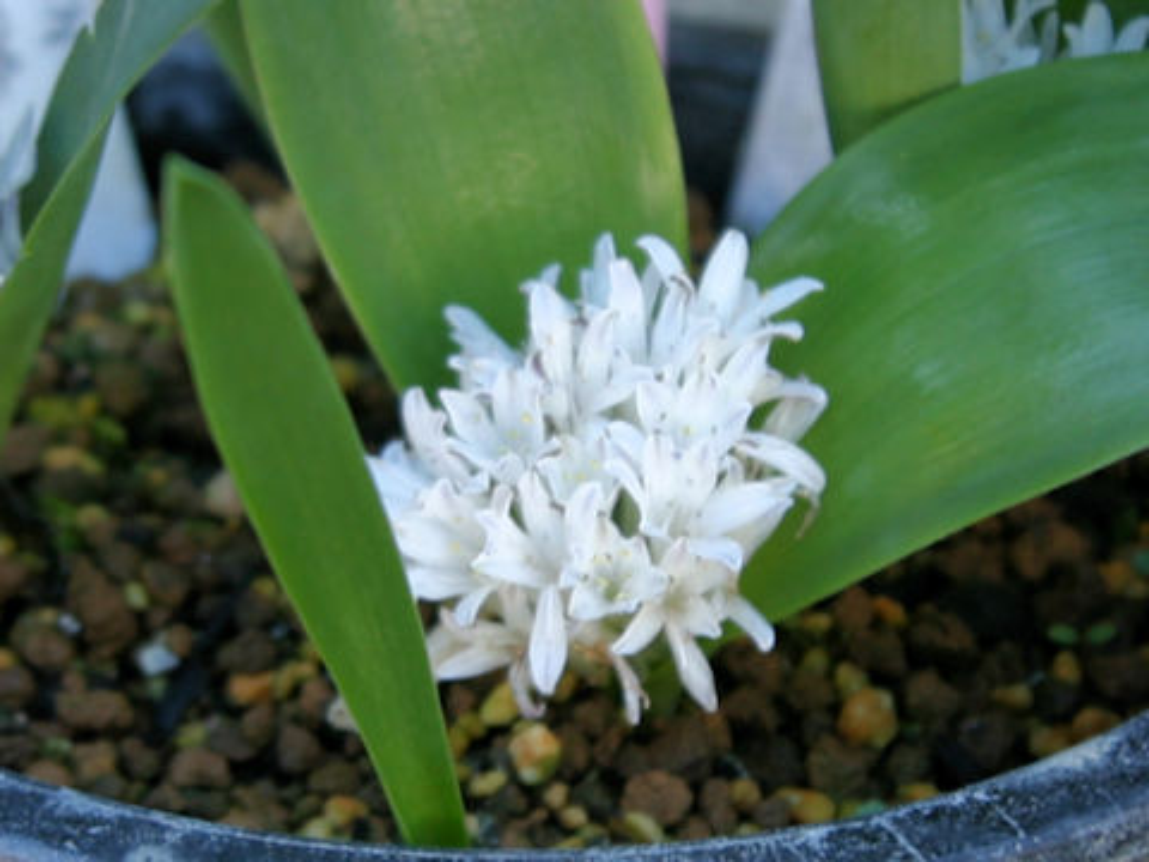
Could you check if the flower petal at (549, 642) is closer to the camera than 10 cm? nope
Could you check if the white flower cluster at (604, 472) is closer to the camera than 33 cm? yep
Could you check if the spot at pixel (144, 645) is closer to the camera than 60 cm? yep
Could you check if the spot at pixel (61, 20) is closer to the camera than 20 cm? nope
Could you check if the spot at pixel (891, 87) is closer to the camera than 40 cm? yep
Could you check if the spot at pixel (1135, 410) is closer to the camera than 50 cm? yep
